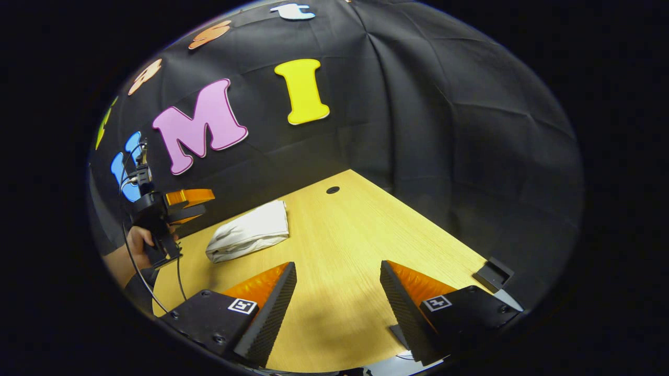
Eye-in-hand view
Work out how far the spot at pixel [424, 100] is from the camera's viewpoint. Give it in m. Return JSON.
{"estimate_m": 0.50}
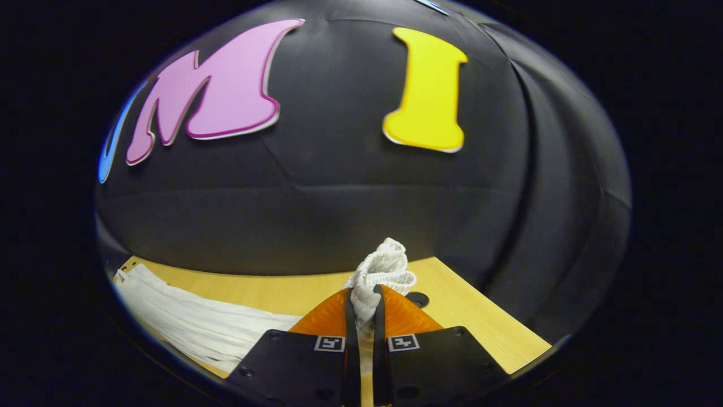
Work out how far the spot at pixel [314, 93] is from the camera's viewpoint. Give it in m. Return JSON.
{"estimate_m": 0.22}
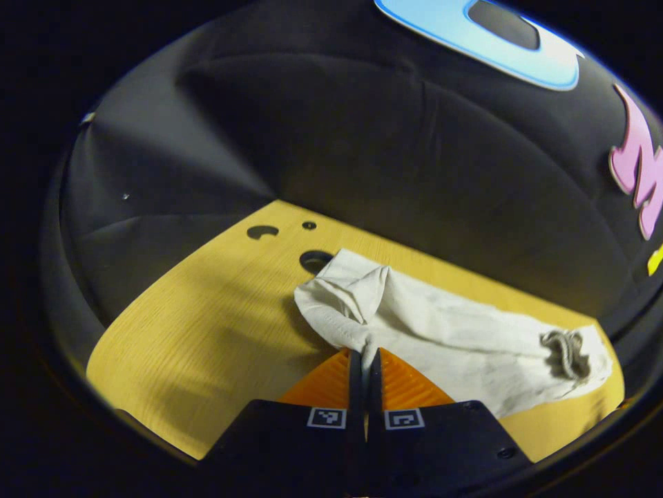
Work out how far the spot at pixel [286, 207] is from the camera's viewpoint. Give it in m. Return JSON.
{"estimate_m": 0.37}
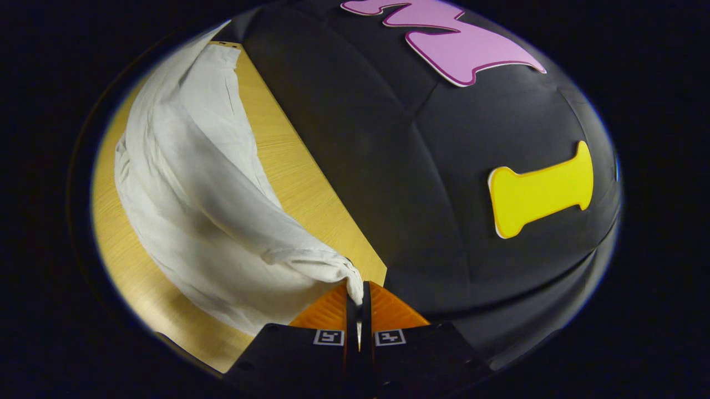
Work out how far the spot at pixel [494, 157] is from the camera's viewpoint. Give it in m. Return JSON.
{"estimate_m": 0.23}
